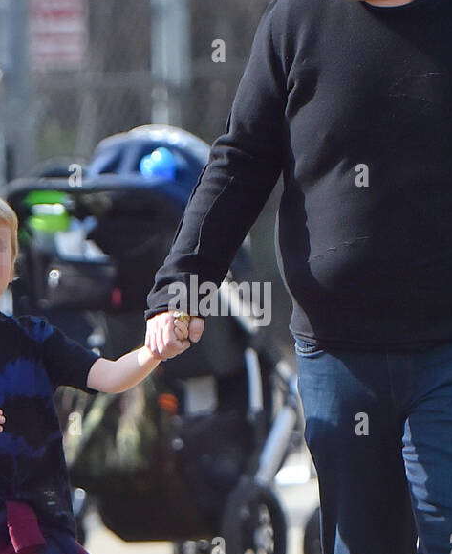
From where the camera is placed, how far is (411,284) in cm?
817

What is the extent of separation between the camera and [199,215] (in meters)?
8.59

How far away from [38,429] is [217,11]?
1959 cm

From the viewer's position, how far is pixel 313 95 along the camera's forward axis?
828 cm

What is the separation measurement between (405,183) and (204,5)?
20155 mm

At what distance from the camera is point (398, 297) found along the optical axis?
8.19m

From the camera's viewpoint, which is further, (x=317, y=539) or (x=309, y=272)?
(x=317, y=539)

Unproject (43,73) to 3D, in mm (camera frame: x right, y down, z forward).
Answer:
(-1075, -1198, 27019)

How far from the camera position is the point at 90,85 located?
67.8 feet

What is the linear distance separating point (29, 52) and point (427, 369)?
33.8 ft

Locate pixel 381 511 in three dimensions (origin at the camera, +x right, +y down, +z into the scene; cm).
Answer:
(29, 43, 841)

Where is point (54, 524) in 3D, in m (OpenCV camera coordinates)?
(-0.32, 0.46, 8.46)

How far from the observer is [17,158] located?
731 inches

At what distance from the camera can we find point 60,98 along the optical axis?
32646mm

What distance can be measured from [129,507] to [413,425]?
661 centimetres

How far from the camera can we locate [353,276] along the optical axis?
8204mm

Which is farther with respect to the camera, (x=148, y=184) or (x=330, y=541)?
(x=148, y=184)

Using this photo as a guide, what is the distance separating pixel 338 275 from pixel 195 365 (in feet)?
21.4

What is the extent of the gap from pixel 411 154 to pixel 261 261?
64.1ft

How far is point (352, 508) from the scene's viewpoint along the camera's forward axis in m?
8.39

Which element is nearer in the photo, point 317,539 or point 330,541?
point 330,541
